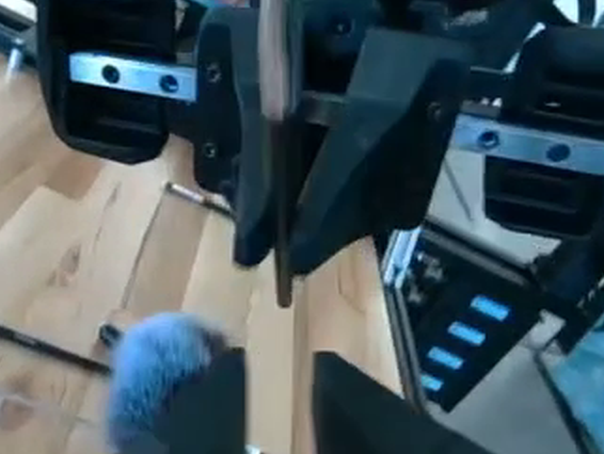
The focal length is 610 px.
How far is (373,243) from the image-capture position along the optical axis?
26.50 inches

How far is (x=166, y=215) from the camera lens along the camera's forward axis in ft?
1.675

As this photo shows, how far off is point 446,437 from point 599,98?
0.144m

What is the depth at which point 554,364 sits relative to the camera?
2.736 metres

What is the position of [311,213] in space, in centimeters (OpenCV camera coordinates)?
(0.2, -0.3, 14.3)

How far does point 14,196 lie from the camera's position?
0.428 m

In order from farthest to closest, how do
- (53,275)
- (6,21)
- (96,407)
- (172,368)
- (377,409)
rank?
(6,21) > (53,275) > (96,407) > (172,368) > (377,409)

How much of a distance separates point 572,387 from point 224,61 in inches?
108.51

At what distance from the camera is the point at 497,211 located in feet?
0.692

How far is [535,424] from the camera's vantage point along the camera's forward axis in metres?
2.349

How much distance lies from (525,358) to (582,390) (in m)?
0.269

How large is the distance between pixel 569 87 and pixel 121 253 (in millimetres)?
331

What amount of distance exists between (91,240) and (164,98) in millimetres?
252

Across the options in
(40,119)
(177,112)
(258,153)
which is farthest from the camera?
(40,119)

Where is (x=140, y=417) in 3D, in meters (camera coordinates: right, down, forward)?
(-0.045, 0.053, 0.162)

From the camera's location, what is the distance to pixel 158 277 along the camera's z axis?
43.6 cm

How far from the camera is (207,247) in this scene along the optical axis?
19.75 inches

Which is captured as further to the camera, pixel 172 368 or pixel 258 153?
pixel 172 368

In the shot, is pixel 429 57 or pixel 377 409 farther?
pixel 429 57

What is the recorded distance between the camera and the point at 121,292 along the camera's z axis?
15.82 inches

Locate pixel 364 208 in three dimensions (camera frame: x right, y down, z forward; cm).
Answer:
(1.7, -0.5, 17.6)

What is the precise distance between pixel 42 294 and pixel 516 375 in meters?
2.527

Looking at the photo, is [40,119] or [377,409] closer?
[377,409]
